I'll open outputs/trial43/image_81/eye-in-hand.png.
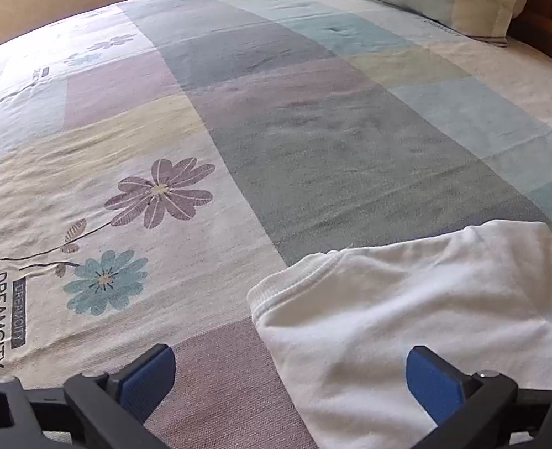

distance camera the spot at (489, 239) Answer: Looks like 26.0 centimetres.
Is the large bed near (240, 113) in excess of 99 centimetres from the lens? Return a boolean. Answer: False
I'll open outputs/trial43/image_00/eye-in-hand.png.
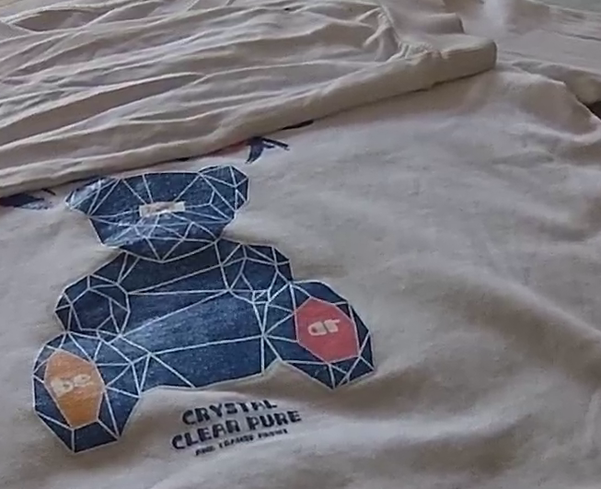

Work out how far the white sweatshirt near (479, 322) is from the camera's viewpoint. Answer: It's roughly 21.9 centimetres from the lens.
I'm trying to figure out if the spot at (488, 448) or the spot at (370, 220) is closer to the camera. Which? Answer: Going with the spot at (488, 448).
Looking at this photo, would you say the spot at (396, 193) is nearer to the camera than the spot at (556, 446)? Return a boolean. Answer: False
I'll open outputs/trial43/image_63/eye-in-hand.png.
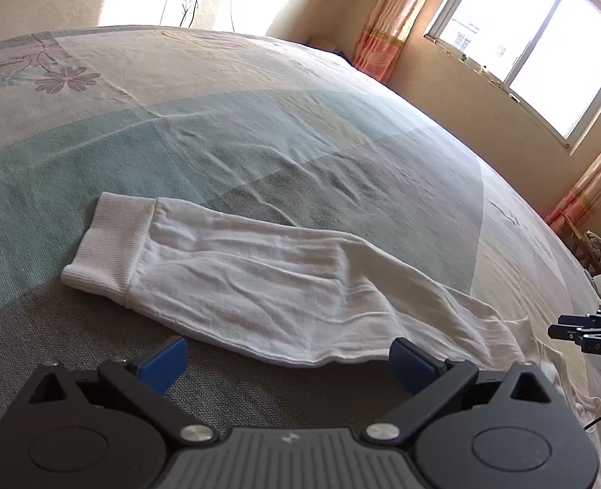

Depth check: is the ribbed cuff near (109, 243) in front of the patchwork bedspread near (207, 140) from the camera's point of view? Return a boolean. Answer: True
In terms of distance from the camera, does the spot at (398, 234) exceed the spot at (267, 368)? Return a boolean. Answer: True
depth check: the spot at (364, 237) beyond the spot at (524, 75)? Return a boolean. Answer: False
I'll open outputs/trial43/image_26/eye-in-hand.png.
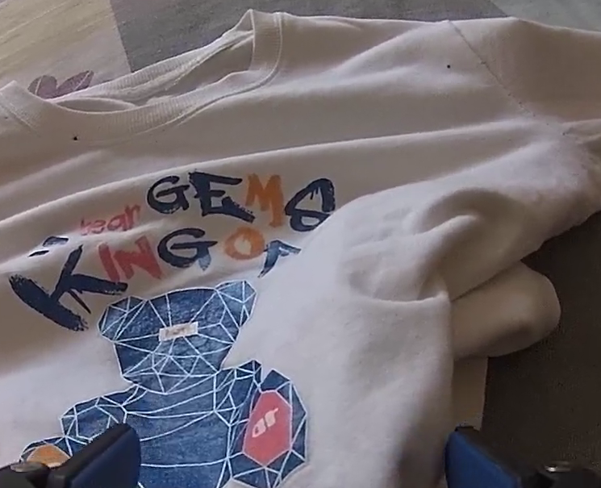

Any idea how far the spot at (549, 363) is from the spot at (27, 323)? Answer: About 21.7 centimetres, straight-line.
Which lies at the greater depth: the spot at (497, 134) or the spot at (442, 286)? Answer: the spot at (497, 134)
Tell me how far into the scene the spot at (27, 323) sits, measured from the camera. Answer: The depth is 23.8 centimetres.
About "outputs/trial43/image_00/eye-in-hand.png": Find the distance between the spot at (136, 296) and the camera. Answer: That's 22.1 centimetres.
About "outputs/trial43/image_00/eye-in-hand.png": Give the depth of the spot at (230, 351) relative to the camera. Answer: Somewhere near 20.4 centimetres.
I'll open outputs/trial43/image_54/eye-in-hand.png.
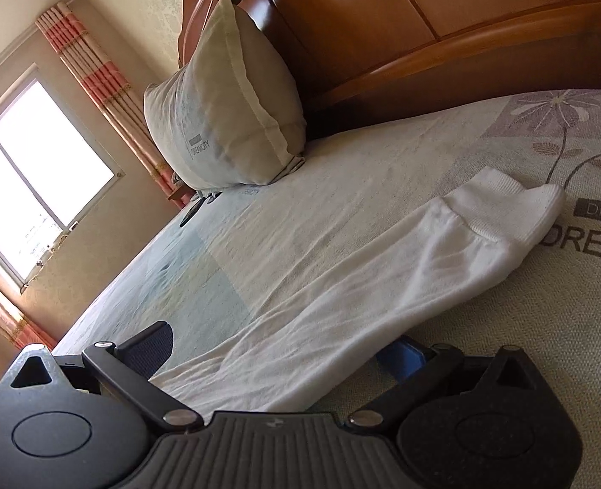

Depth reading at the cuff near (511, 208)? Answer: 13.8 centimetres or so.
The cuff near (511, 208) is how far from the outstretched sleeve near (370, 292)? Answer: Just about 9.2 centimetres.
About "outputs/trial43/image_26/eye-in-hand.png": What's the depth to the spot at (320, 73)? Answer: It's about 32.2 centimetres away.
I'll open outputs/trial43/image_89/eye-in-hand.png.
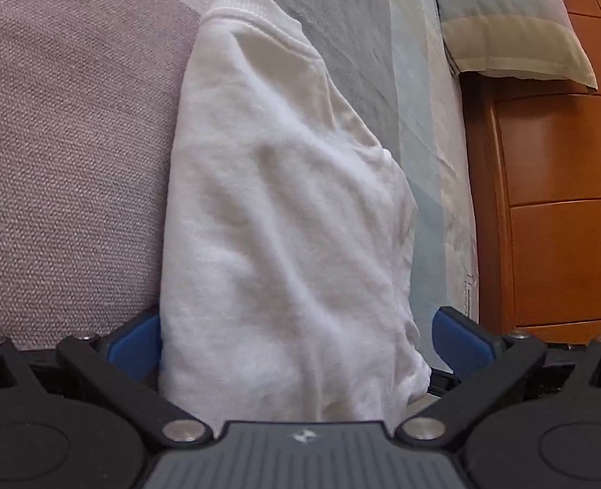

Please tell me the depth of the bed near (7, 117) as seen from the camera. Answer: 9.4 centimetres from the camera.
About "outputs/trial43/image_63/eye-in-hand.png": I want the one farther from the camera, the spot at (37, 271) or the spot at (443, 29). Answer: The spot at (443, 29) is further.
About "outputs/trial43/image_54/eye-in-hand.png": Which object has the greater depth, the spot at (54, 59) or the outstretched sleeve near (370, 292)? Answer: The farther one is the spot at (54, 59).
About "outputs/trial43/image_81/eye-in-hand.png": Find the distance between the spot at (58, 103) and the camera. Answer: 55.3 centimetres from the camera.
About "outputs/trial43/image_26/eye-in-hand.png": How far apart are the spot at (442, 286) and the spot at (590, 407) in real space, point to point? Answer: Around 8.6 centimetres.
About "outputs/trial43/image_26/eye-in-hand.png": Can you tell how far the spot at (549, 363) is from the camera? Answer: Approximately 22.0 centimetres.
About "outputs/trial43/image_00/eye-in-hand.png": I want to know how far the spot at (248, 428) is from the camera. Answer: Somewhere near 18.4 centimetres.
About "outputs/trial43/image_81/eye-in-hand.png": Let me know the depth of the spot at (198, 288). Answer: Roughly 29.2 centimetres.
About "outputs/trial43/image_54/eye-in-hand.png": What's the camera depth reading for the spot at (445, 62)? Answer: Estimated at 28.1 centimetres.
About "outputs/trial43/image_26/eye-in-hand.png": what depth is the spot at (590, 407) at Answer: Looks like 20.8 centimetres.
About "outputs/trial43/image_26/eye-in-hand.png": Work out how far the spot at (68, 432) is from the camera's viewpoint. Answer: I'd say 19.0 centimetres.
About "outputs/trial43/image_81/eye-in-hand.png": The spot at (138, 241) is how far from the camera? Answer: It's about 33.2 centimetres away.
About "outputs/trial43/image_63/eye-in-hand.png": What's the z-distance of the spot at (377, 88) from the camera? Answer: It's roughly 108.5 centimetres from the lens.
